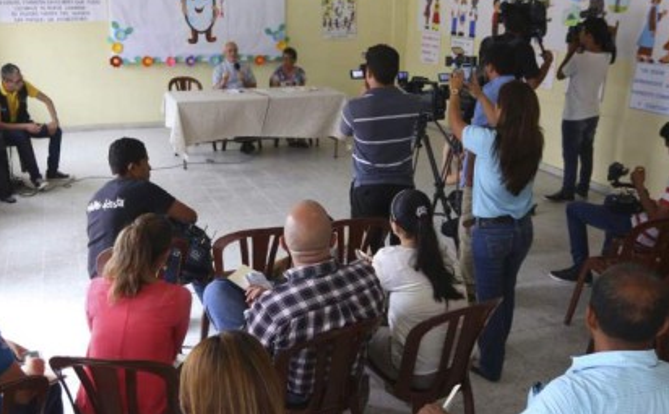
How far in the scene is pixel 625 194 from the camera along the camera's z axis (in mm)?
3637

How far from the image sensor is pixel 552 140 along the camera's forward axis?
20.5 feet

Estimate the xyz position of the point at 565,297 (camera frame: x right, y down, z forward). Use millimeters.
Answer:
(1321, 519, 3655)

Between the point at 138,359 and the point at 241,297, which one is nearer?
the point at 138,359

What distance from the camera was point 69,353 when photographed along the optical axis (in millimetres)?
2982

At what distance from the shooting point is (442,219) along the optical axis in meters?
4.80

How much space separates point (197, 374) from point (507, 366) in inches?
84.3

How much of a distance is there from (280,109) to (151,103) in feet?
7.41

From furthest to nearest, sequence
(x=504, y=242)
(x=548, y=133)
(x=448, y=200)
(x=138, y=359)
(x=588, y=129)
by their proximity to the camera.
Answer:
(x=548, y=133) → (x=588, y=129) → (x=448, y=200) → (x=504, y=242) → (x=138, y=359)

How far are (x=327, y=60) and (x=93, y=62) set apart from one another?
294cm

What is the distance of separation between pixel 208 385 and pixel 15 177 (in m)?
5.20

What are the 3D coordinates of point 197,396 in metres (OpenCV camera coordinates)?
(-0.25, 0.35, 1.16)

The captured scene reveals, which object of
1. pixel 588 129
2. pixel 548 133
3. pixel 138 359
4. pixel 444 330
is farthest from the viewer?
pixel 548 133

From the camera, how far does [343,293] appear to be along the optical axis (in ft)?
6.30

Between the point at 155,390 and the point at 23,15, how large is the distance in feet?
21.4

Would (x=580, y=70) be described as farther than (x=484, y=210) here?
Yes

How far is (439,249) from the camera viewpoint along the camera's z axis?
2251mm

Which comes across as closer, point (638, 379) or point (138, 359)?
point (638, 379)

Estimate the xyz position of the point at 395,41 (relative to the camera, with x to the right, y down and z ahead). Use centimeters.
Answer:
(83, -226, 867)

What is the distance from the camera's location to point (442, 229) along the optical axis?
13.7 ft

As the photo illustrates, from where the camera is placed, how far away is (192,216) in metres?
2.84

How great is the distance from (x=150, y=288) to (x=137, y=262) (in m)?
0.09

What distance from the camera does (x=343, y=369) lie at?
6.54 feet
